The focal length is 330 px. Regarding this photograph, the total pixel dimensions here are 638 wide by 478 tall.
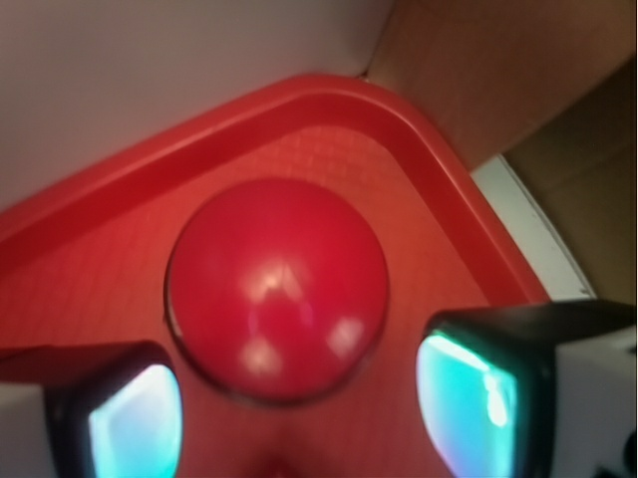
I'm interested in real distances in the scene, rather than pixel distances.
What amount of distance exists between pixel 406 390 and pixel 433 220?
0.251ft

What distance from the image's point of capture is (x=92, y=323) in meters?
0.13

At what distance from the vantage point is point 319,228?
0.357ft

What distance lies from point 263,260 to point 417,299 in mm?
77

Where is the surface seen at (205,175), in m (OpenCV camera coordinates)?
(-0.044, -0.031, 0.148)

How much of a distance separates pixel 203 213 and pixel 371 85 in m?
0.10

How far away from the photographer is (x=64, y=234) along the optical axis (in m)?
0.13

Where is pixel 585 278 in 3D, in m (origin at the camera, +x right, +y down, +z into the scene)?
(0.147, 0.018, 0.160)

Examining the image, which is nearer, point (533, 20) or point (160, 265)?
point (533, 20)

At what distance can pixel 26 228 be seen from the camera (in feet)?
0.40

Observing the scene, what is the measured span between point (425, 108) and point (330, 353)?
116mm

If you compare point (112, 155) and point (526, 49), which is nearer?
point (526, 49)

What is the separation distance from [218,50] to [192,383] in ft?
0.41

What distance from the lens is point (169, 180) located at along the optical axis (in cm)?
14.1

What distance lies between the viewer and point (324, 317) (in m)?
0.10

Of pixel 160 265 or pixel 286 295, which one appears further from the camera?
pixel 160 265

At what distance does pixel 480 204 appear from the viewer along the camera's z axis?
0.14 m

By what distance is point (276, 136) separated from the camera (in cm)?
15.4

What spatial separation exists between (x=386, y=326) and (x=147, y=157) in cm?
12.1

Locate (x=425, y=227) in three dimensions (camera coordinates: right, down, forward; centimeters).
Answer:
(5.7, -0.7, 15.2)

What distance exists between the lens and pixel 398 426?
0.428 ft
